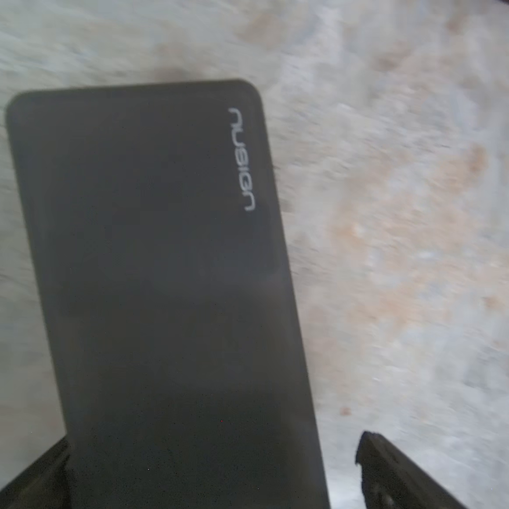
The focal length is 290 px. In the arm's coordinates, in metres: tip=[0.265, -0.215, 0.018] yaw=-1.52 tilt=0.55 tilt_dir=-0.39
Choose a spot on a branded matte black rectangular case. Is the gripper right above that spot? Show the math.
Branded matte black rectangular case: pixel (146, 169)
Spot straight below the gripper: (220, 426)
Offset right in the picture: about -0.025 m
Offset up in the picture: about 0.078 m
Picture right, in the arm's axes = (cos(yaw), sin(yaw)) = (cos(-1.52), sin(-1.52)) = (0.051, -0.999)
Picture up, in the arm's axes = (-sin(yaw), cos(yaw)) = (0.999, 0.051)
Move = offset right * picture right + offset up * picture up = -0.025 * (0.051, -0.999) + 0.078 * (0.999, 0.051) = (0.077, 0.029) m
New position = tip + move = (0.265, -0.215) + (0.077, 0.029) = (0.342, -0.186) m
Distance to move = sqrt(0.077^2 + 0.029^2) = 0.082 m
Lined up (within 0.02 m)? 0.082 >= 0.02, so no
